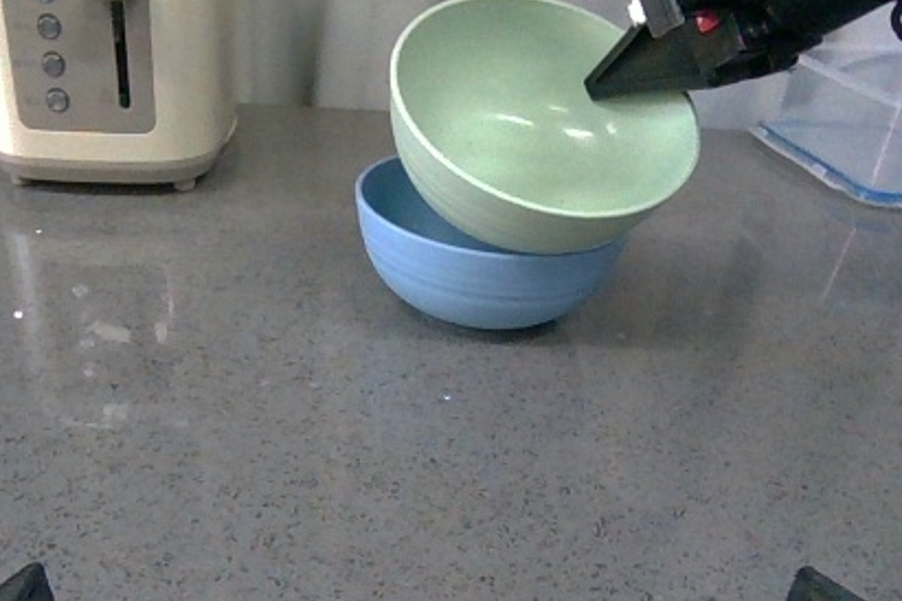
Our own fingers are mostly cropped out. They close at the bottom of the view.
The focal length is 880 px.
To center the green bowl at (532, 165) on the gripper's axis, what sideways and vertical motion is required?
right by 9 centimeters, then down by 4 centimeters
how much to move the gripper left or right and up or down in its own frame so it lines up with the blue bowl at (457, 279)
right by 5 centimeters, then down by 7 centimeters
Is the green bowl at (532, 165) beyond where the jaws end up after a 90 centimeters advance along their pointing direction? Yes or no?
no
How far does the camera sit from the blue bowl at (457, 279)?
39 centimeters
